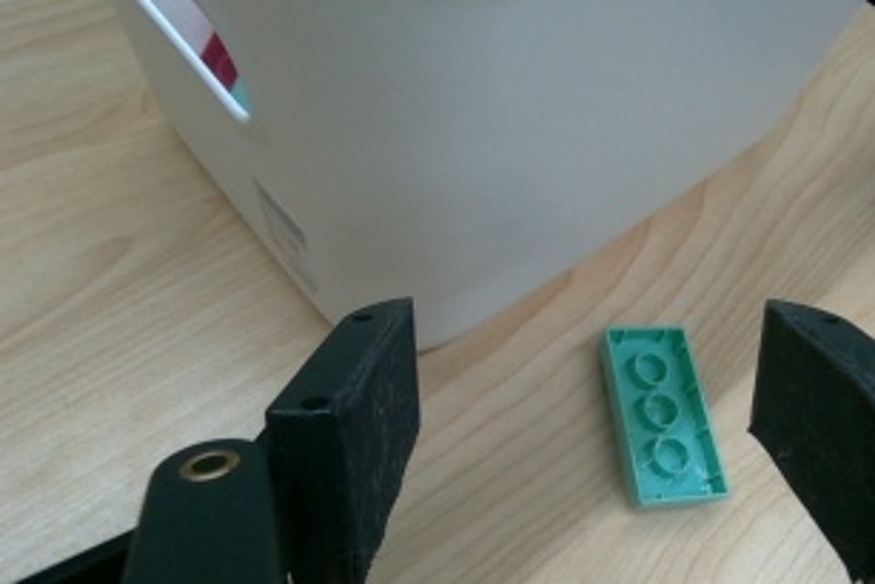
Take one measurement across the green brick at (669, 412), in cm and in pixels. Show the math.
Real size ≈ 3.5 cm
Endpoints: (613, 424), (706, 405)
Size in pixels = √((706 - 613)² + (424 - 405)²) = 95 px
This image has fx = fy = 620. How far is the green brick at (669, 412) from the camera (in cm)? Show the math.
Depth = focal length · real size / size in pixels = 620 · 3.5 / 95 = 22.8 cm
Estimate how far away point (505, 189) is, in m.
0.148
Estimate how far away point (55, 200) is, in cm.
22.2
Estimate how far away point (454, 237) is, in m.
0.153
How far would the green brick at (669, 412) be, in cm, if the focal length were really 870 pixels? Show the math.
Depth = focal length · real size / size in pixels = 870 · 3.5 / 95 = 32.1 cm
